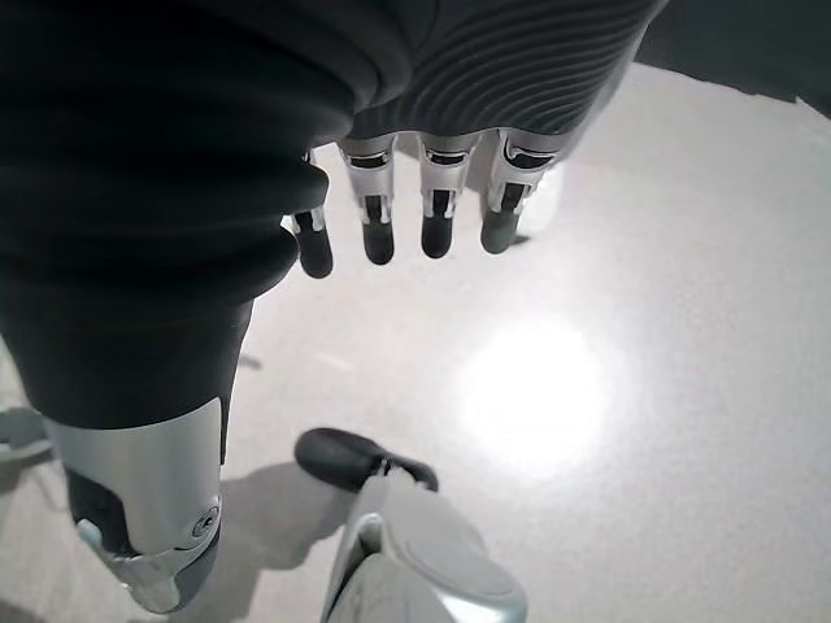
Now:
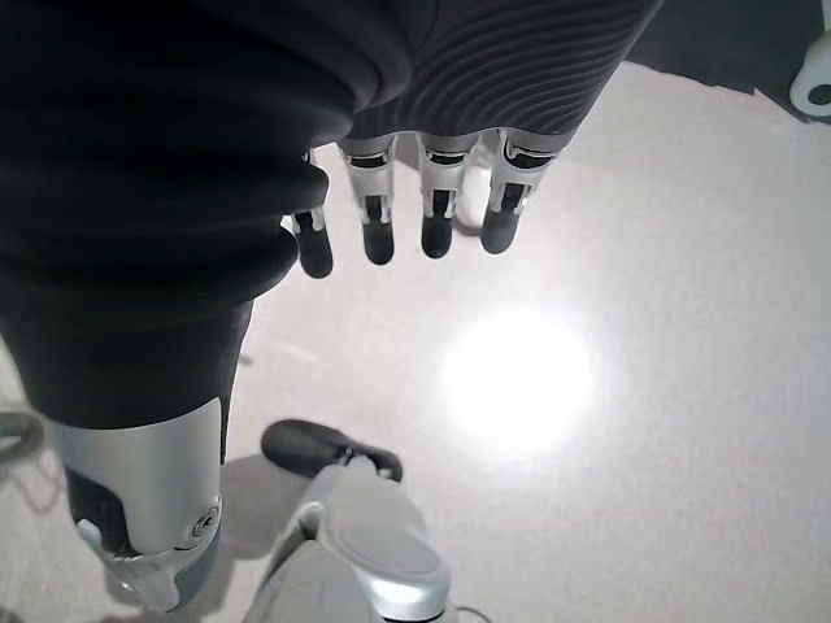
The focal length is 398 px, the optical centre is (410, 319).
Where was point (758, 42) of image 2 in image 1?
[802, 48]
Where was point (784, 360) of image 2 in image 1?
out of view
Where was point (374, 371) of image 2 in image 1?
[409, 380]
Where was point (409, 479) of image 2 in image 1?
[445, 493]
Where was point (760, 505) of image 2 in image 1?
[813, 529]
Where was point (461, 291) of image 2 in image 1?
[498, 299]
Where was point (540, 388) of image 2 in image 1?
[581, 401]
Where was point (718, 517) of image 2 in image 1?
[770, 540]
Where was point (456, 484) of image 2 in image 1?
[493, 499]
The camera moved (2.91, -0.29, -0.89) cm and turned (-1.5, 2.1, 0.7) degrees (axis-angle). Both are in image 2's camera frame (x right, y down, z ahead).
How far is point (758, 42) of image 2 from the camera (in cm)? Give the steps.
In image 1: (802, 48)
Lens distortion: too large to triangulate
Depth ~ 64.0 cm
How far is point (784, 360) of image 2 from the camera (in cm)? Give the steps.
In image 1: out of view, so can't triangulate
Depth ~ 57.6 cm
